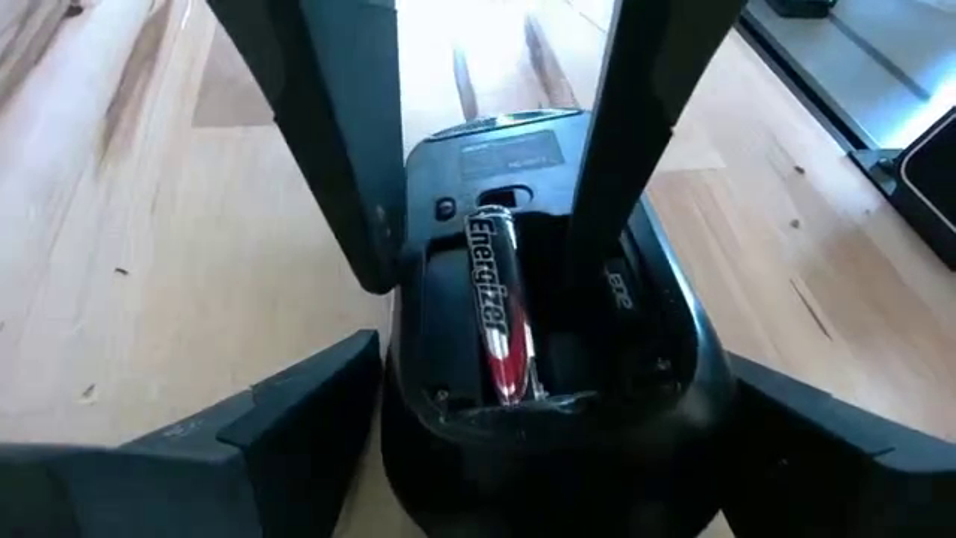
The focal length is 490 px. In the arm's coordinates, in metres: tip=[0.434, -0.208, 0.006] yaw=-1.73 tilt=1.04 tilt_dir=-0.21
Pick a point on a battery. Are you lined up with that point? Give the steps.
Battery: at (498, 305)
Where the gripper would land if lowered vertically: (527, 357)
Gap right in the picture ≈ -0.009 m
Gap up in the picture ≈ -0.007 m (measured in the arm's xy plane; from this camera angle, the point appears above the landing spot)
Picture right, in the arm's axes = (cos(yaw), sin(yaw)) = (cos(-1.73), sin(-1.73)) = (-0.159, -0.987)
Picture up, in the arm's axes = (-sin(yaw), cos(yaw)) = (0.987, -0.159)
Move = gap right × picture right + gap up × picture up = -0.009 × (-0.159, -0.987) + (-0.007) × (0.987, -0.159) = (-0.005, 0.010) m
Target = tip + move = (0.434, -0.208) + (-0.005, 0.010) = (0.429, -0.198) m
Length of the move = √((-0.005)² + 0.010²) = 0.011 m
Lined up (within 0.02 m)? 0.011 < 0.02, so yes
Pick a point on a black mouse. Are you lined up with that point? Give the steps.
Black mouse: at (539, 372)
Where the gripper would land if lowered vertically: (527, 357)
Gap right in the picture ≈ -0.002 m
Gap up in the picture ≈ -0.017 m
Picture right, in the arm's axes = (cos(yaw), sin(yaw)) = (cos(-1.73), sin(-1.73)) = (-0.159, -0.987)
Picture up, in the arm's axes = (-sin(yaw), cos(yaw)) = (0.987, -0.159)
Move = gap right × picture right + gap up × picture up = -0.002 × (-0.159, -0.987) + (-0.017) × (0.987, -0.159) = (-0.016, 0.005) m
Target = tip + move = (0.434, -0.208) + (-0.016, 0.005) = (0.418, -0.203) m
Length of the move = √((-0.016)² + 0.005²) = 0.017 m
Lined up (within 0.02 m)? 0.017 < 0.02, so yes
